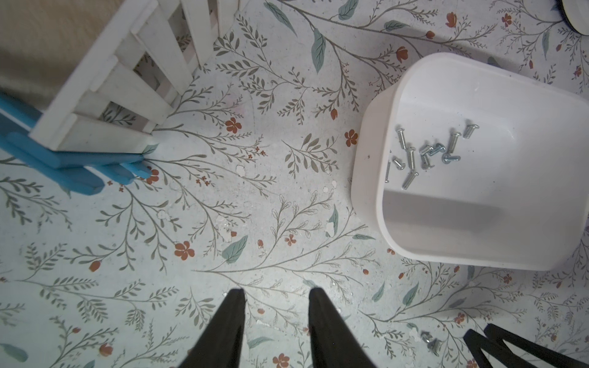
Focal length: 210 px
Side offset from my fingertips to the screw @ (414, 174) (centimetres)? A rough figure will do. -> 15 to the right
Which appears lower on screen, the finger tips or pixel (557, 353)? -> pixel (557, 353)
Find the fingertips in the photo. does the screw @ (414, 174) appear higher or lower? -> higher
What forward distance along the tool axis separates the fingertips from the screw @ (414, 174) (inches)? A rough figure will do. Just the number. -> 6
